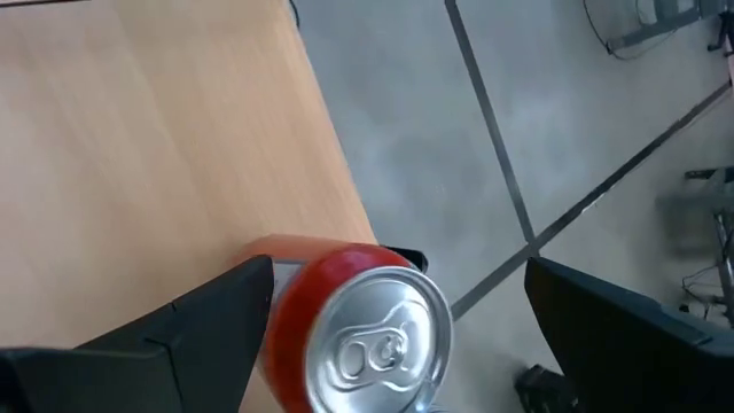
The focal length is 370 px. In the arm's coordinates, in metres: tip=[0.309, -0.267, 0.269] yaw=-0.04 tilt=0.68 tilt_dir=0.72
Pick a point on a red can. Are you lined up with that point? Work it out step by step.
Red can: at (357, 334)
Spot straight below the gripper: (396, 268)
Error right in the picture ≈ -0.013 m
Error up in the picture ≈ -0.019 m
Picture right, in the arm's axes = (cos(yaw), sin(yaw)) = (cos(-0.04), sin(-0.04)) = (0.999, -0.040)
Picture up, in the arm's axes = (-sin(yaw), cos(yaw)) = (0.040, 0.999)
Move = error right × picture right + error up × picture up = -0.013 × (0.999, -0.040) + (-0.019) × (0.040, 0.999) = (-0.014, -0.018) m
Target = tip + move = (0.309, -0.267) + (-0.014, -0.018) = (0.295, -0.285) m
Length of the move = √((-0.014)² + (-0.018)²) = 0.023 m
Lined up (within 0.02 m)? 0.023 ≥ 0.02, so no
